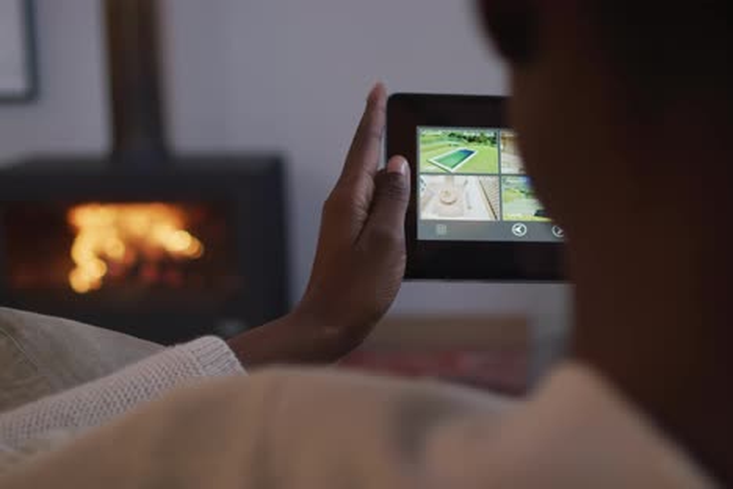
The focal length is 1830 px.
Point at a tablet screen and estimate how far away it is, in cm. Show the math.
Location: (476, 188)
Edges: (417, 143), (556, 242)
Span in the image = sqrt((556 - 417)**2 + (242 - 143)**2) = 171 px
Physical span ~ 10.7 cm
Distance from the camera = focal length * physical span / span in the image = 1830 * 10.7 / 171 = 114.5 cm
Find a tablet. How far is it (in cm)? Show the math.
Location: (470, 193)
Edges: (418, 94), (516, 281)
Span in the image = sqrt((516 - 418)**2 + (281 - 94)**2) = 211 px
Physical span ~ 13.2 cm
Distance from the camera = focal length * physical span / span in the image = 1830 * 13.2 / 211 = 114.5 cm
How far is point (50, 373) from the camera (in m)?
1.04
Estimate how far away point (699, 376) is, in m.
0.70
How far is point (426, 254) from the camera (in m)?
1.18
